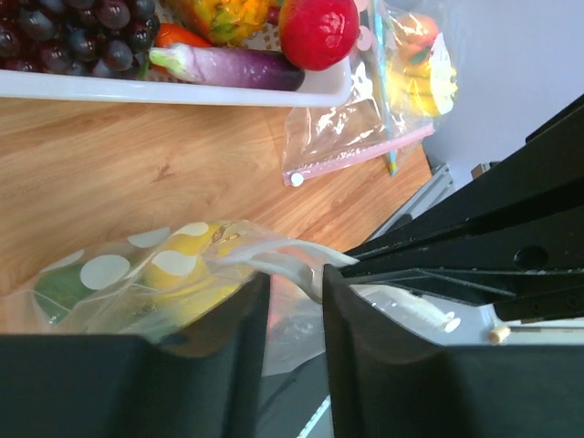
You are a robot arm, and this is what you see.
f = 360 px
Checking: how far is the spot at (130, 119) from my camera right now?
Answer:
32.0 cm
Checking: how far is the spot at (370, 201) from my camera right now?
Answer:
56.0 cm
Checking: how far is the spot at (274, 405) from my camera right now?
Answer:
39.3 cm
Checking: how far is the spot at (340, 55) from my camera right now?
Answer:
33.0 cm
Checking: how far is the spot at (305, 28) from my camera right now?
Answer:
30.5 cm
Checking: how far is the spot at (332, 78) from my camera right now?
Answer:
37.4 cm
